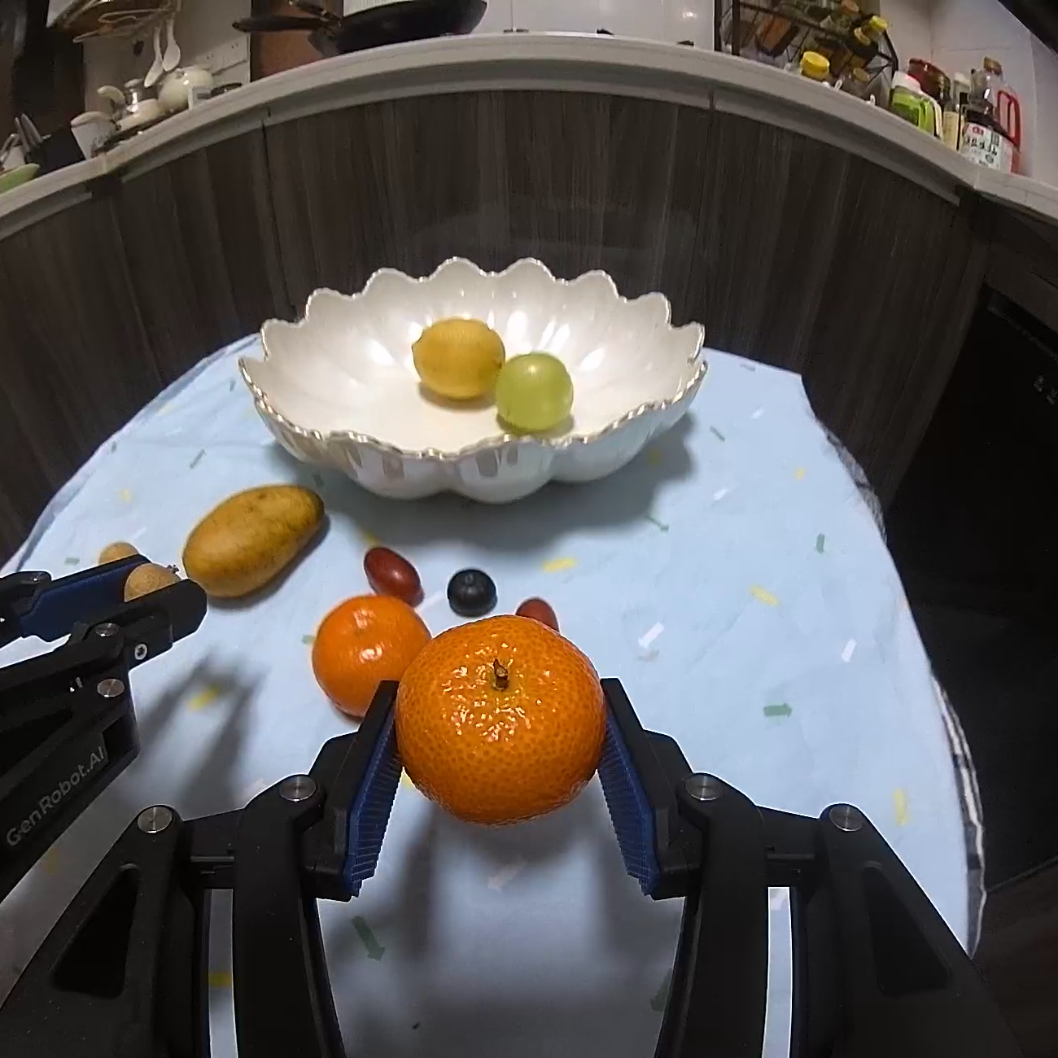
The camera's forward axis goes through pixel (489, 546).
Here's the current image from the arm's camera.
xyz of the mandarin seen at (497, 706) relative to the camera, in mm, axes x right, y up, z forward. (0, -27, 90)
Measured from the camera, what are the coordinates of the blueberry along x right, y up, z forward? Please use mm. (-11, -14, 212)
